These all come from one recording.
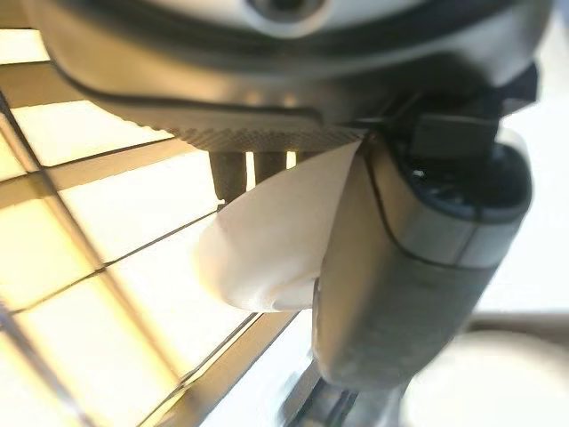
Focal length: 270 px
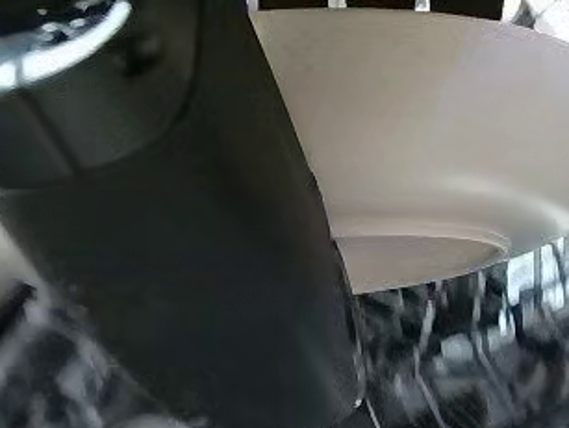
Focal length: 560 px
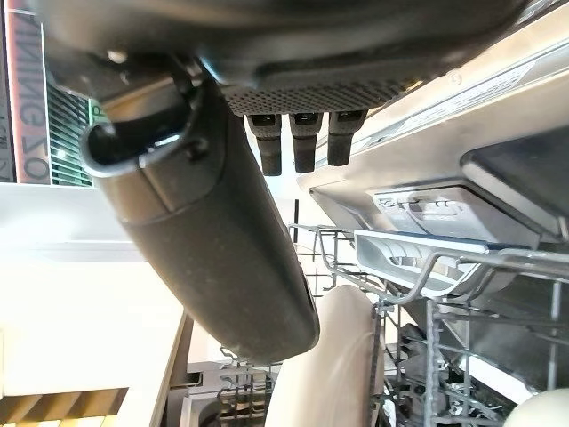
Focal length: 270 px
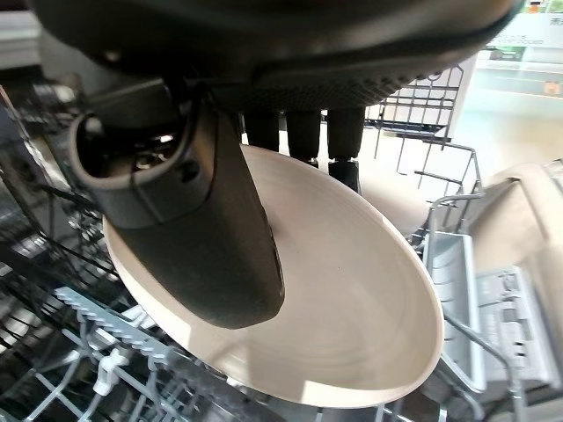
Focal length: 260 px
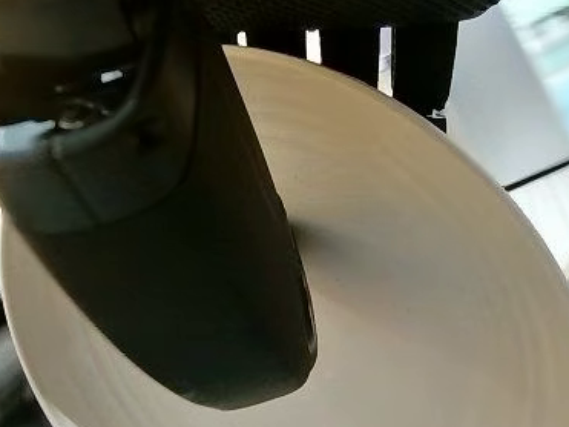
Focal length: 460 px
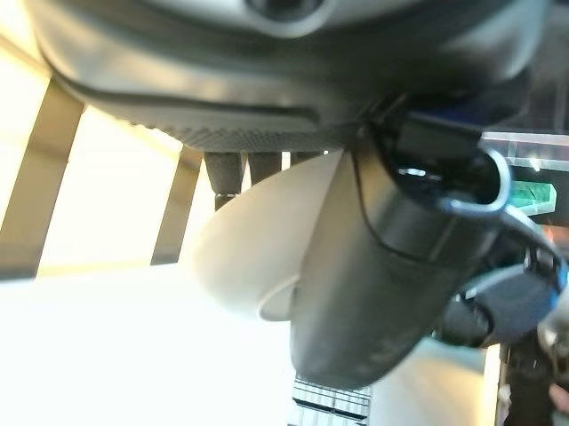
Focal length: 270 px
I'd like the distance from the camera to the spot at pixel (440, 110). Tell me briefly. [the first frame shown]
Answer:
I'd estimate 48 mm.
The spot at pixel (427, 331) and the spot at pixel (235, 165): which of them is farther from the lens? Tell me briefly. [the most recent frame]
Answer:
the spot at pixel (235, 165)
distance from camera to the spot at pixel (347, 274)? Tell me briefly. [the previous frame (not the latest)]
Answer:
I'd estimate 129 mm.
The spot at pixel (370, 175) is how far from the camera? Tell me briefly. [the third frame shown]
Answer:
I'd say 248 mm.
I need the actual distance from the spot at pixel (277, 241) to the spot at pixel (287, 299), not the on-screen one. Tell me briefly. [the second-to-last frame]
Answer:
I'd say 12 mm.
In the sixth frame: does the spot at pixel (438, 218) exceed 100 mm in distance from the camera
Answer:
nope
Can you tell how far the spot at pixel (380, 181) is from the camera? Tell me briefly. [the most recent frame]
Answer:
Maybe 56 mm.
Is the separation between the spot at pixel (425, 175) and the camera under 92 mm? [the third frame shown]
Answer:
nope
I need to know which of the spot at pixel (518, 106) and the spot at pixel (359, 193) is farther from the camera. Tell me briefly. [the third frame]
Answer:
The spot at pixel (359, 193) is further.
